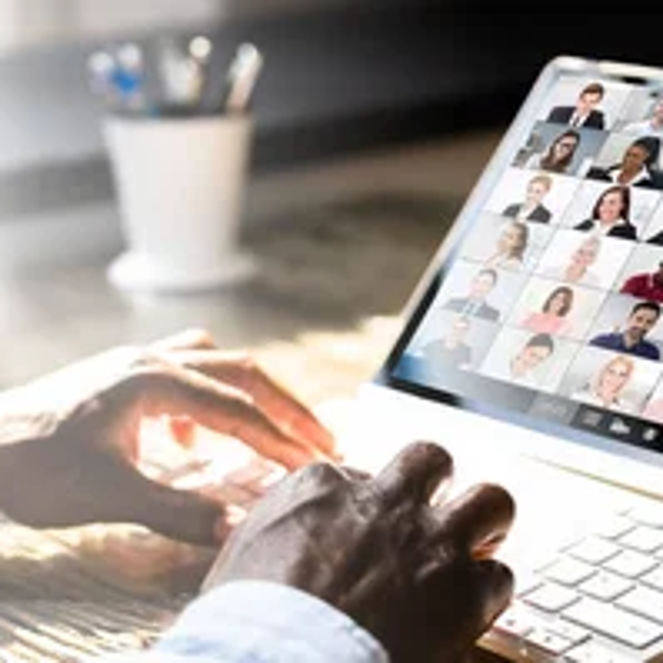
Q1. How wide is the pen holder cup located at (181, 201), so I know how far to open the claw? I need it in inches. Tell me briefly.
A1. Side to side, the width of the pen holder cup located at (181, 201) is about 2.9in.

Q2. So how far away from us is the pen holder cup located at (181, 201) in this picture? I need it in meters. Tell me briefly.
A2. In camera coordinates, the pen holder cup located at (181, 201) has a depth of 1.922m.

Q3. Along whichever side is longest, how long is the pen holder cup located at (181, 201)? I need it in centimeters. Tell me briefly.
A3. Judging from the image, the pen holder cup located at (181, 201) is about 10.4cm long.

